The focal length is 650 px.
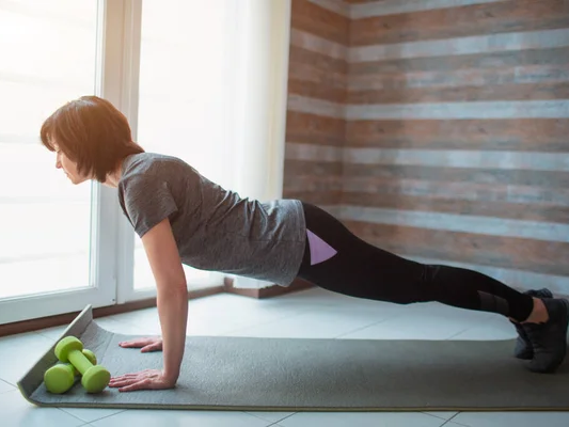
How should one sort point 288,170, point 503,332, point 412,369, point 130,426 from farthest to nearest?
point 288,170, point 503,332, point 412,369, point 130,426

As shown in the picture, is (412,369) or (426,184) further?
(426,184)

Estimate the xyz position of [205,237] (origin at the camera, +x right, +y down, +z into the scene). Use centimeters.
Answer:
(-24, 7, 199)

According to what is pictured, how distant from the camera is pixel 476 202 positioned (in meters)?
3.62

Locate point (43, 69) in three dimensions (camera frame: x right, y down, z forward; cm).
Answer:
(-99, -59, 266)

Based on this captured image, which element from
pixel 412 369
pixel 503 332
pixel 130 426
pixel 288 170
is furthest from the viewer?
pixel 288 170

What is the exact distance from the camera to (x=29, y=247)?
8.81ft

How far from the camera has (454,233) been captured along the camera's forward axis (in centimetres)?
370

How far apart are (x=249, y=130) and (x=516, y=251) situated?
5.18 feet

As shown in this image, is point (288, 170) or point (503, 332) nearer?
point (503, 332)

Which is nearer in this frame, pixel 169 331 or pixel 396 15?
pixel 169 331

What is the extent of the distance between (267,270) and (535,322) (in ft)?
3.15

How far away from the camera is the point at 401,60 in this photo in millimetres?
3878

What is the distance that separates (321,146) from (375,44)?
2.37 feet

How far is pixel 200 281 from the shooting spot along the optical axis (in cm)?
352

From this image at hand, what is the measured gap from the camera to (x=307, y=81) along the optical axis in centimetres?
376

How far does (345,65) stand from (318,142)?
0.57 meters

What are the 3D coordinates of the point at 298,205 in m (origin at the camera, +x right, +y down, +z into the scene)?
(0.04, -0.03, 2.09)

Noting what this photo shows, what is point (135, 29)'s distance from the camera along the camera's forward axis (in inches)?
115

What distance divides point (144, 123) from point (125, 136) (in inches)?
44.7

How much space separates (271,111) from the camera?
3.38 m

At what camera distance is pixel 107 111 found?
1.94 m

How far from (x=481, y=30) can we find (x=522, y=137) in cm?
64
